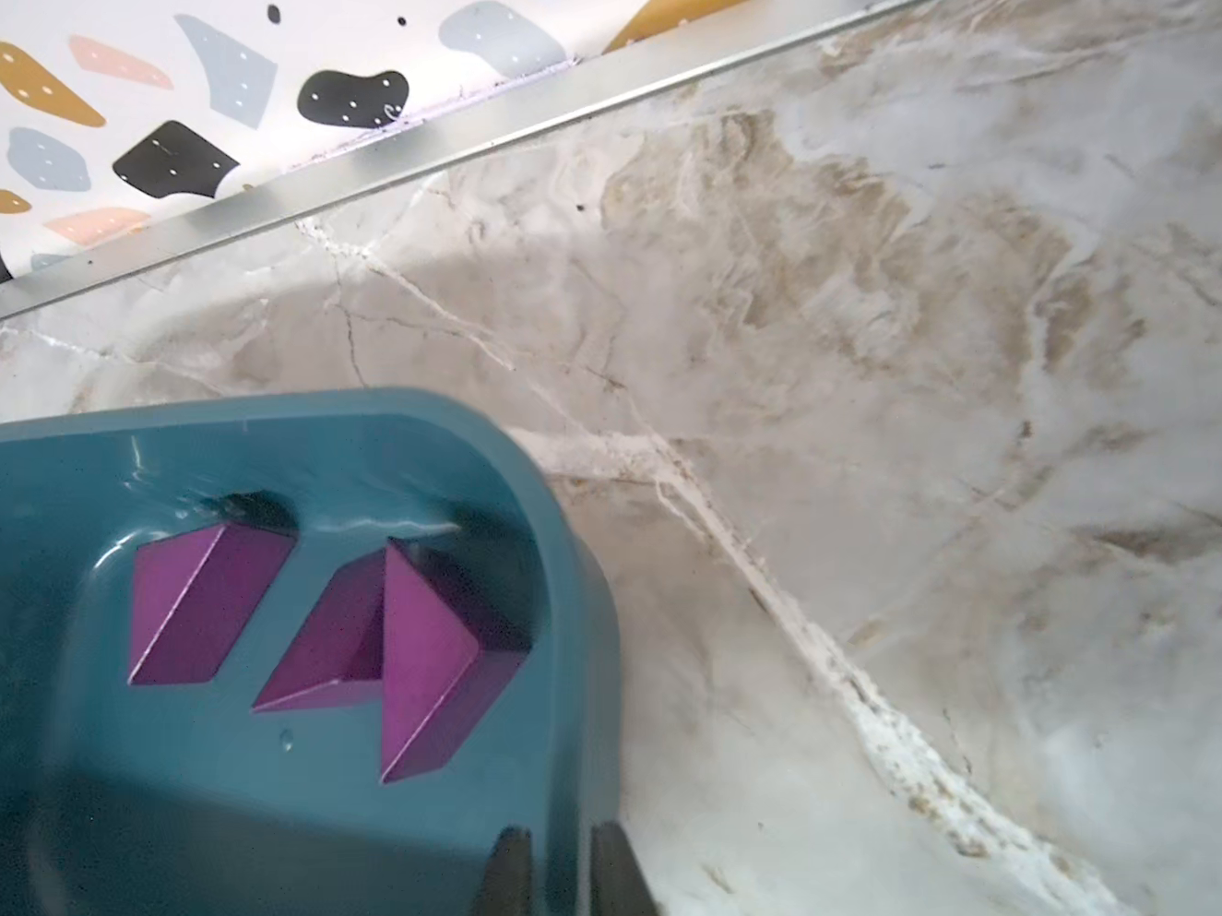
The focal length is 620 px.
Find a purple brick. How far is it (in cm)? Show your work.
Pixel: (201, 576)
Edge pixels: (211, 677), (214, 526)
Size in the image = sqrt((214 - 211)^2 + (677 - 526)^2) = 151 px
Actual size ≈ 5.2 cm
Distance from the camera = focal length * actual size / size in the image = 620 * 5.2 / 151 = 21.4 cm
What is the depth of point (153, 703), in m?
0.22
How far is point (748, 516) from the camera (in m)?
0.17
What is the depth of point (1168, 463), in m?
0.13
